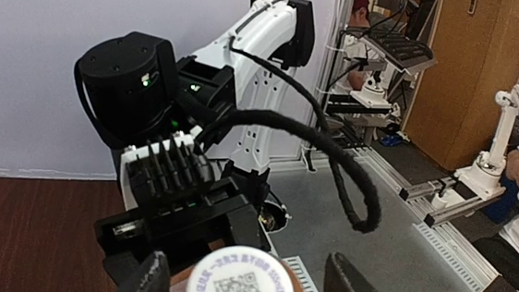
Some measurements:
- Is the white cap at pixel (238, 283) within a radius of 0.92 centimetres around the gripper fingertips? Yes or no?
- no
